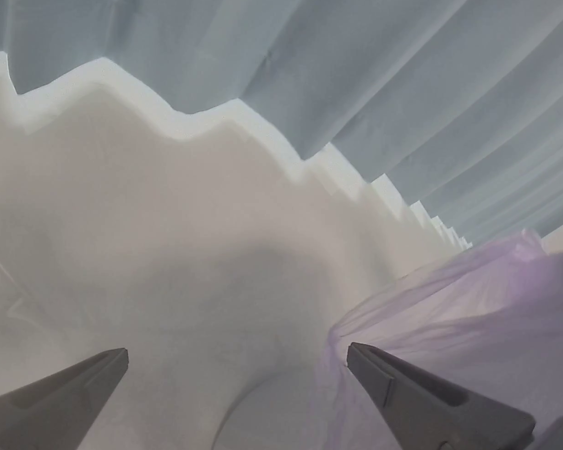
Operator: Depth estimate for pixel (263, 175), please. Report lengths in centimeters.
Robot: 36.0
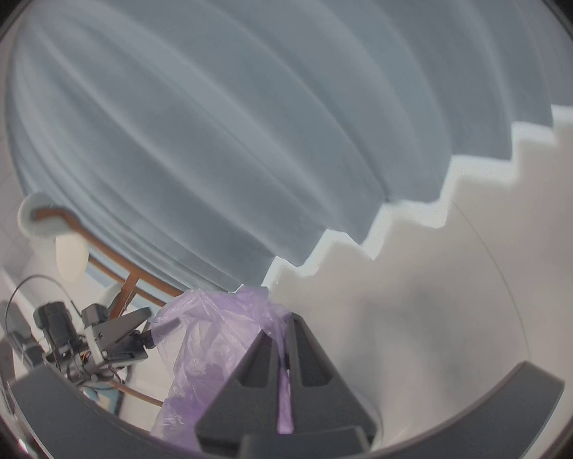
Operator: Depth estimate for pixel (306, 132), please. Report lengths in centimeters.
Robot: 28.1
